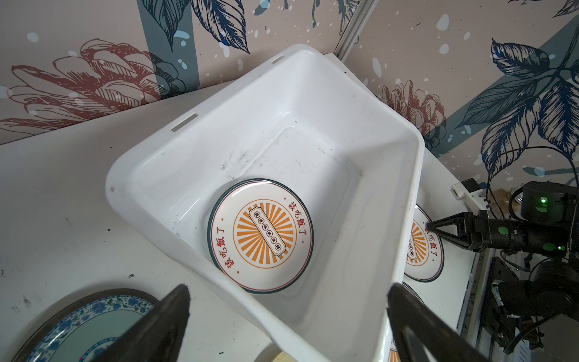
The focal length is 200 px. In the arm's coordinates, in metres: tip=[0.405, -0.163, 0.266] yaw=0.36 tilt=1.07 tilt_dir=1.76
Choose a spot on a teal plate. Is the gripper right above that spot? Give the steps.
Teal plate: pixel (81, 331)
Spot straight below the gripper: (250, 305)
Offset right in the picture ≈ -0.168 m
Offset up in the picture ≈ -0.019 m
Picture right, in the arm's axes = (cos(yaw), sin(yaw)) = (cos(0.36), sin(0.36)) = (0.936, 0.352)
Picture up, in the arm's axes = (-sin(yaw), cos(yaw)) = (-0.352, 0.936)
Move = offset right × picture right + offset up × picture up = -0.168 × (0.936, 0.352) + (-0.019) × (-0.352, 0.936) = (-0.151, -0.077) m
New position = tip + move = (0.405, -0.163) + (-0.151, -0.077) = (0.254, -0.240) m
Distance to move = √((-0.151)² + (-0.077)²) = 0.169 m
Lined up (within 0.02 m)? 0.169 ≥ 0.02, so no
